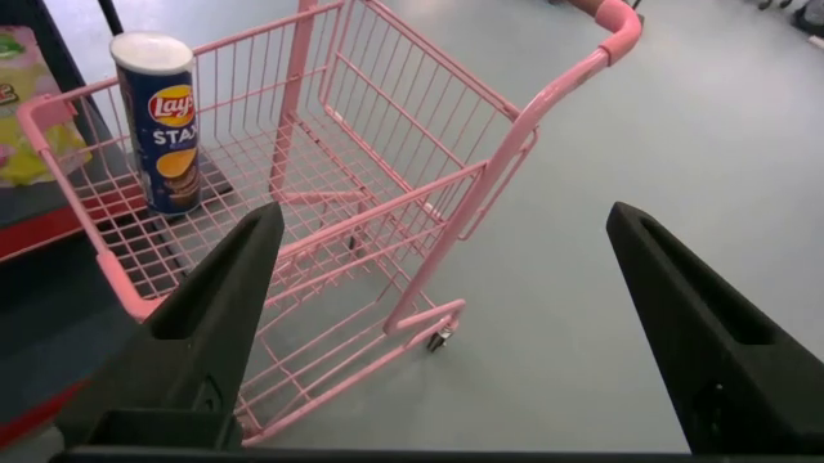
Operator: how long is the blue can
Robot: Best guess, 205 mm.
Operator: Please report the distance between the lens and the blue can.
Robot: About 426 mm from the camera.
